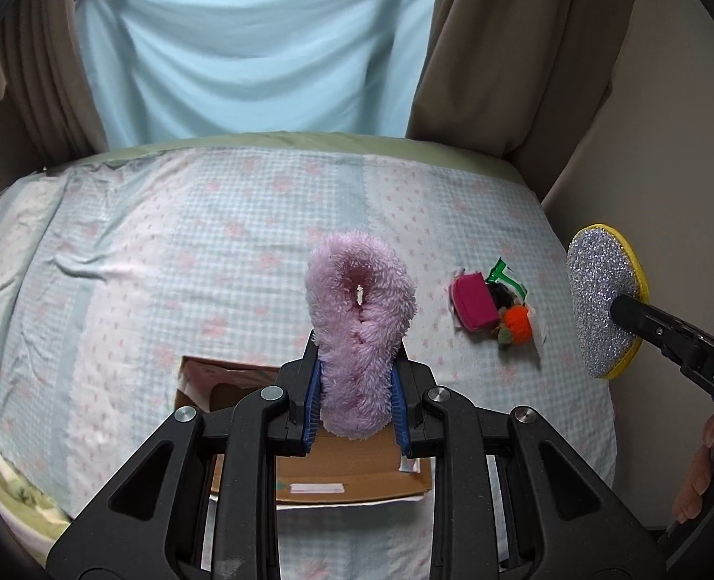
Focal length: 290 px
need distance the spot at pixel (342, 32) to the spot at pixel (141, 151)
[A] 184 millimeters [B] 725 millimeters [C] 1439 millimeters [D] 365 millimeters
[B] 725 millimeters
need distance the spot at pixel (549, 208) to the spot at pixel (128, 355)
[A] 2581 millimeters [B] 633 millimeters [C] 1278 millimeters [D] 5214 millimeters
[C] 1278 millimeters
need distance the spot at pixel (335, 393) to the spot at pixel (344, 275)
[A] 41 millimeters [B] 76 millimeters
[A] 41 millimeters
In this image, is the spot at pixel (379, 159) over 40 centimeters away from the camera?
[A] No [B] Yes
[B] Yes
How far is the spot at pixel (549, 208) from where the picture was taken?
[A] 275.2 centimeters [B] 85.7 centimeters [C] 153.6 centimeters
[B] 85.7 centimeters
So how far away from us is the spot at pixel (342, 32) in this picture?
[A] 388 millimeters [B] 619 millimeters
[B] 619 millimeters
